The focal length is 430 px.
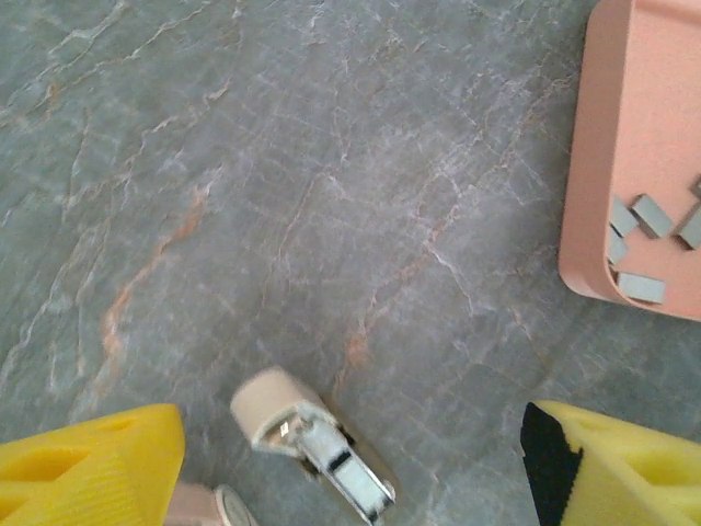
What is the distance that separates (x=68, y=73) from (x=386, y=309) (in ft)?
0.62

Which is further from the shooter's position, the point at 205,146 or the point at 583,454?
the point at 205,146

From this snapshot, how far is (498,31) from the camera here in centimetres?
23.4

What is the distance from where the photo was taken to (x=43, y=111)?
20.0 centimetres

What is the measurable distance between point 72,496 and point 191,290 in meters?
0.15

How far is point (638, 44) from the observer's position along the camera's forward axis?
0.24m

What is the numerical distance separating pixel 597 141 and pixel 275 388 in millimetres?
186

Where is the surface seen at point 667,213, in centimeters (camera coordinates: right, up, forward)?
(17.9, 2.8, 23.7)

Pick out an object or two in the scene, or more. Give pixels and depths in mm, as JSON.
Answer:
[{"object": "shallow pink tray", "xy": [597, 163], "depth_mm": 201}]

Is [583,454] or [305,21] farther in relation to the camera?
[305,21]

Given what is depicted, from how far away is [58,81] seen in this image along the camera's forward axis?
20.2cm

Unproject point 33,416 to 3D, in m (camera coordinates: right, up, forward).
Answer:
(-0.138, -0.068, 0.189)

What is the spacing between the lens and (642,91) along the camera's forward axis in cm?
24.0

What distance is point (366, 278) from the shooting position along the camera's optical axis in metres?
0.21

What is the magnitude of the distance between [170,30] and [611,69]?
0.21 m

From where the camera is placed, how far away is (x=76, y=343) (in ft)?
0.64

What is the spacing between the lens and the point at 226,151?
0.687 ft

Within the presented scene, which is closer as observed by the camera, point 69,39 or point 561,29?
point 69,39
